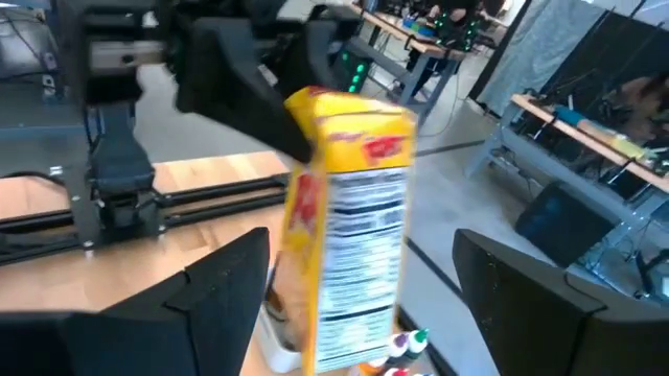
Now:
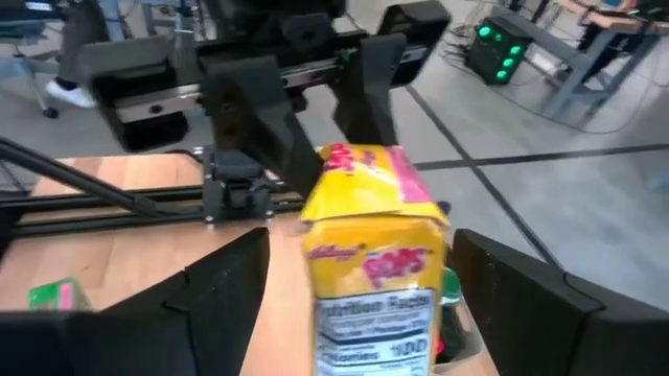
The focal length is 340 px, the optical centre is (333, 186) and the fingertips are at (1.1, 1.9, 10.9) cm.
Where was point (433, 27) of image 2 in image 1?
[348, 26]
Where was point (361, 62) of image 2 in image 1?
[305, 40]
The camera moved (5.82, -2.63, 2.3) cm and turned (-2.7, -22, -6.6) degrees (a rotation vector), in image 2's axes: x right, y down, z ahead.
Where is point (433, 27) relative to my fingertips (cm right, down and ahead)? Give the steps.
Match in image 1: (348, 26)
Lens distortion: small
Corrected for the turn = (348, 26) rotated by (2.7, 22, 6.6) degrees = (513, -2)
Shift in x = 513 - 433 = 80 px
Pixels from centre = 513 - 333 = 180 px
Depth = (focal length * move right - pixels from centre * move ahead) / shift = (340 * 5.82 - 180 * 2.3) / 80 = (1978.8 - 414) / 80 = 1564.8 / 80 = 19.6 cm
Right of the camera = (x - centre x) * depth / focal length = (433 - 333) * 19.6 / 340 = 5.8 cm
Down from the camera = (y - centre y) * depth / focal length = (27 - 186) * 19.6 / 340 = -9.2 cm
From the fingertips = (right, down, depth) - fingertips = (5.8, -9.2, 19.6) - (1.1, 1.9, 10.9) = (4.7, -11.1, 8.7) cm
Would closing now pinch that exact spot? no
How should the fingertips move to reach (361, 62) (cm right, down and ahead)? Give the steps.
Match in image 1: (305, 40)
Lens distortion: small
Corrected for the turn = (305, 40) rotated by (2.7, 22, 6.6) degrees = (459, 17)
Shift in x = 459 - 361 = 98 px
Pixels from centre = 459 - 333 = 126 px
Depth = (focal length * move right - pixels from centre * move ahead) / shift = (340 * 5.82 - 126 * 2.3) / 98 = (1978.8 - 289.8) / 98 = 1689 / 98 = 17.2 cm
Right of the camera = (x - centre x) * depth / focal length = (361 - 333) * 17.2 / 340 = 1.4 cm
Down from the camera = (y - centre y) * depth / focal length = (62 - 186) * 17.2 / 340 = -6.3 cm
From the fingertips = (right, down, depth) - fingertips = (1.4, -6.3, 17.2) - (1.1, 1.9, 10.9) = (0.3, -8.2, 6.3) cm
Would closing now pinch that exact spot? no
